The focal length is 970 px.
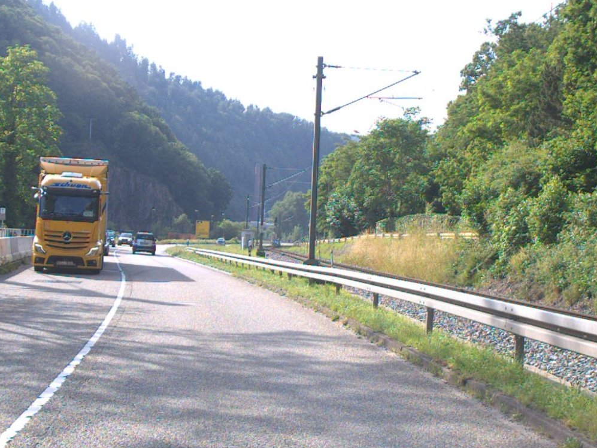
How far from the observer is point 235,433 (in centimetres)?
751

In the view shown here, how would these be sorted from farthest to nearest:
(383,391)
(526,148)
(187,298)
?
(526,148) → (187,298) → (383,391)

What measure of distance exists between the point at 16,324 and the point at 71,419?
843 centimetres

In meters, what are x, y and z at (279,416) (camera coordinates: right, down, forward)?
(-0.16, 1.59, 8.40)

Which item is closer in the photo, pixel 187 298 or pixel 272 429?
pixel 272 429

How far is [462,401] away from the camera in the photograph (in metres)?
9.28

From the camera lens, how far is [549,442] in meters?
7.47

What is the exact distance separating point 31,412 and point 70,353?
4.09m

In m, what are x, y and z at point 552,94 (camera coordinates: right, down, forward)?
(10.95, -5.30, 42.11)

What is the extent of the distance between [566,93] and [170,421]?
33.4 metres

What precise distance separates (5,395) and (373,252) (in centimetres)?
4767

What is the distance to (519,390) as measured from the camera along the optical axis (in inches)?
357

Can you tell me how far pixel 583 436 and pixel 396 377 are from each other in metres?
3.85

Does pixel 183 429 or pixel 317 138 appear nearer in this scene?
pixel 183 429

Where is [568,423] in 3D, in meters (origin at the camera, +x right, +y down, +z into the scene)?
(2.11, 1.49, 7.65)

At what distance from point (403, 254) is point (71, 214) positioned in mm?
17558

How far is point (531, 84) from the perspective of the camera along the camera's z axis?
52.9 m

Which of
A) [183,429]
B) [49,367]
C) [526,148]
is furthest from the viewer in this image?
[526,148]

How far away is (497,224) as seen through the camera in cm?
3450

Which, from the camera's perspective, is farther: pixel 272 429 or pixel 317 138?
pixel 317 138

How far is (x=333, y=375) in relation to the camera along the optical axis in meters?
10.8

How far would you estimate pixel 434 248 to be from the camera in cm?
4146

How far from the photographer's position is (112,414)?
27.1 feet
